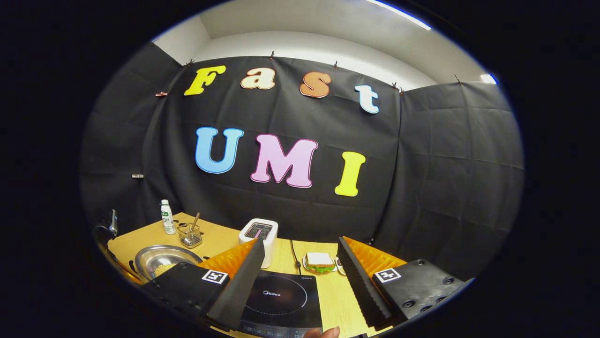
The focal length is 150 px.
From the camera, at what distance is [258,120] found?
830 millimetres

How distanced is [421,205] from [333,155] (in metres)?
0.714

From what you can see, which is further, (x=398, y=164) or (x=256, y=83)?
(x=398, y=164)

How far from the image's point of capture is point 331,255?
0.617m

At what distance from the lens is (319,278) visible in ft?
1.401

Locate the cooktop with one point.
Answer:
(281, 295)

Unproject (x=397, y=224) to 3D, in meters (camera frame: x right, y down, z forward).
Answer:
(0.683, 0.418, 0.854)

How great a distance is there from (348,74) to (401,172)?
3.071 ft

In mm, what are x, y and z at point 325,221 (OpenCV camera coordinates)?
(158, 356, 908)

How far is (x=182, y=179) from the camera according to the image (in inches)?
30.06

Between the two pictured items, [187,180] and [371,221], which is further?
[371,221]

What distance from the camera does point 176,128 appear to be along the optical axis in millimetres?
720

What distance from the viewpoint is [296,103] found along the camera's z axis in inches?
33.36

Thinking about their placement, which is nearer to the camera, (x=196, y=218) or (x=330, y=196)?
(x=196, y=218)

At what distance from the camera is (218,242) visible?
0.592 metres

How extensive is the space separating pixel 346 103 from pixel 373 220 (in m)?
0.953

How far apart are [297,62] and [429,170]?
1.261 m

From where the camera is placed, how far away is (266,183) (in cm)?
84.8
